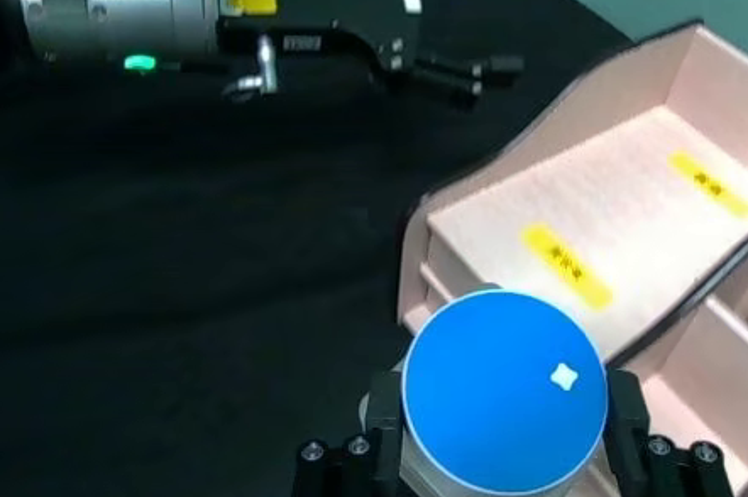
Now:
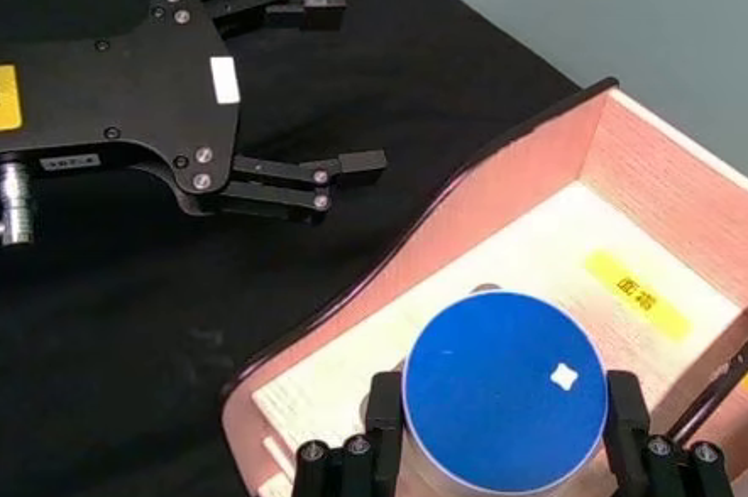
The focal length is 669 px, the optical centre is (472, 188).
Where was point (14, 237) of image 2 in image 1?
[268, 88]
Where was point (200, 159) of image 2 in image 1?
[395, 47]
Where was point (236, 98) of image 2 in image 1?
[418, 9]
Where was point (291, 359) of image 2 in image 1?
[456, 195]
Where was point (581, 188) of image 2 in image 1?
[666, 110]
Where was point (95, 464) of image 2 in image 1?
[280, 287]
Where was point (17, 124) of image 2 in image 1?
[274, 9]
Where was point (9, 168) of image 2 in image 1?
[264, 41]
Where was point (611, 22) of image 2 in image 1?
[686, 0]
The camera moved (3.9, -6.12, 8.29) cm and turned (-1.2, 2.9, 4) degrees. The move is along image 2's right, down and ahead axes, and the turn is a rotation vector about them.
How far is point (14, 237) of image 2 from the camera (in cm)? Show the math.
Same point in image 1: (268, 88)
Lens distortion: small
Corrected for the turn = (268, 88) rotated by (1.2, -2.9, -4) degrees = (223, 88)
Disparity in x = 223 - 14 = 209 px
Pixels from centre = 223 - 472 = -249 px
Depth = (focal length * move right - pixels from centre * move ahead) / disparity = (669 * 3.9 - (-249) * 8.29) / 209 = (2609.1 - (-2064.21)) / 209 = 4673.31 / 209 = 22.4 cm
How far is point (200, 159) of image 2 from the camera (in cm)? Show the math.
Same point in image 1: (395, 47)
Lens distortion: small
Corrected for the turn = (395, 47) rotated by (1.2, -2.9, -4) degrees = (350, 38)
Disparity in x = 350 - 200 = 150 px
Pixels from centre = 350 - 472 = -122 px
Depth = (focal length * move right - pixels from centre * move ahead) / disparity = (669 * 3.9 - (-122) * 8.29) / 150 = (2609.1 - (-1011.38)) / 150 = 3620.48 / 150 = 24.1 cm
